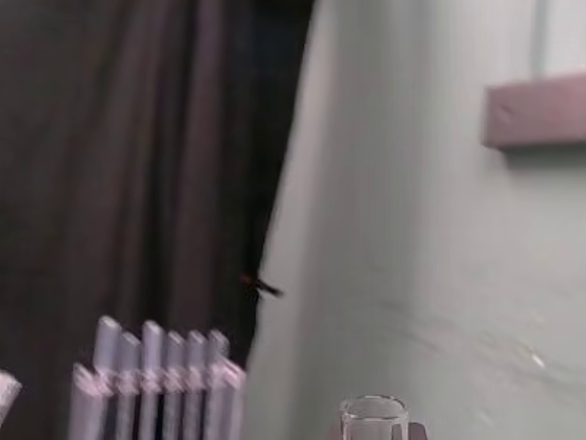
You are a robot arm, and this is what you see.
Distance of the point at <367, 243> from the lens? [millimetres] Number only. 1162
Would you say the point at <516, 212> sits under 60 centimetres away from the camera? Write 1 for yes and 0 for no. 0
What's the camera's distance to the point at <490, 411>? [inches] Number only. 33.0
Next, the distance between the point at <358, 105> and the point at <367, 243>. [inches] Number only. 11.7
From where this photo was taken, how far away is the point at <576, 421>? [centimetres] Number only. 70.8
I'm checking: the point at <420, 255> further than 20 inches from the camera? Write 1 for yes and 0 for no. 1
